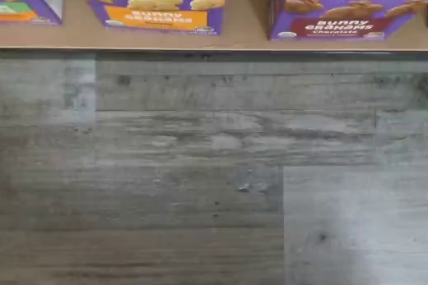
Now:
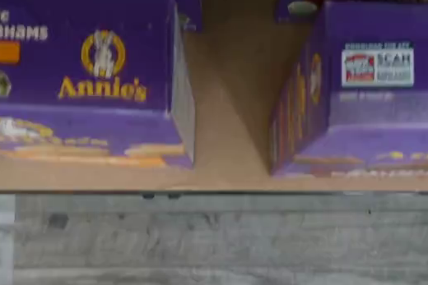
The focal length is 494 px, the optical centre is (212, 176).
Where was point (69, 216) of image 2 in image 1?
[132, 77]
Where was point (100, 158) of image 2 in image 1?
[171, 12]
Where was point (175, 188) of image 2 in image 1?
[208, 49]
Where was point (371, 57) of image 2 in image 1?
out of view
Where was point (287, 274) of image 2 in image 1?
[277, 115]
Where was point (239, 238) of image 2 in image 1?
[245, 92]
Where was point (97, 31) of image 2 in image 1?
out of view
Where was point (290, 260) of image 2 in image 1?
[279, 106]
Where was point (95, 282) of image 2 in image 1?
[150, 121]
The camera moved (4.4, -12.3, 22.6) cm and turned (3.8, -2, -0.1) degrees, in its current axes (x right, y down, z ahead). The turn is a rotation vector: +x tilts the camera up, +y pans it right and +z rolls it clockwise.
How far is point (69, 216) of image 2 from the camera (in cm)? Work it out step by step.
Match in image 1: (132, 77)
Lens distortion: small
With the camera's turn undone = (132, 77) rotated by (-3.8, 2, 0.1) degrees = (151, 111)
Disparity in y = 111 - 216 = -105 px
Pixels from centre = 111 - 176 = -65 px
Depth = (focal length × move down - pixels from centre × move ahead) / disparity = (494 × (-12.3) - (-65) × 22.6) / (-105) = (-6076.2 - (-1469)) / (-105) = -4607.2 / (-105) = 43.9 cm
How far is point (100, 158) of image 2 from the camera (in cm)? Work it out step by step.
Match in image 1: (171, 12)
Lens distortion: small
With the camera's turn undone = (171, 12) rotated by (-3.8, 2, 0.1) degrees = (189, 48)
Disparity in y = 48 - 158 = -110 px
Pixels from centre = 48 - 176 = -128 px
Depth = (focal length × move down - pixels from centre × move ahead) / disparity = (494 × (-12.3) - (-128) × 22.6) / (-110) = (-6076.2 - (-2892.8)) / (-110) = -3183.4 / (-110) = 28.9 cm
